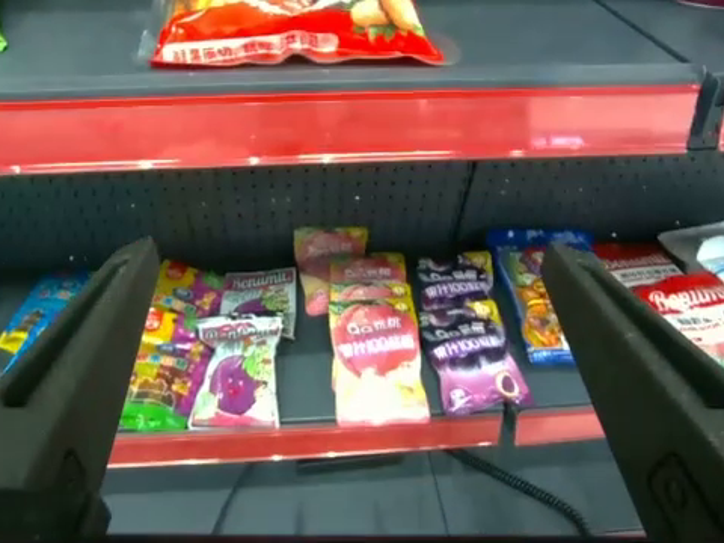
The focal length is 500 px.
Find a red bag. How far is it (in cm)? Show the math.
Position in the image: (220, 32)
Opposite edges: (160, 33), (423, 33)
Span in pixels = 423 - 160 = 263 px
Physical span ~ 15.8 cm
Depth = focal length * physical span / span in pixels = 500 * 15.8 / 263 = 30.0 cm
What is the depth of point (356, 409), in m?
0.59
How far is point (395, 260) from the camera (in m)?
0.74
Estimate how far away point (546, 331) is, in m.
0.64
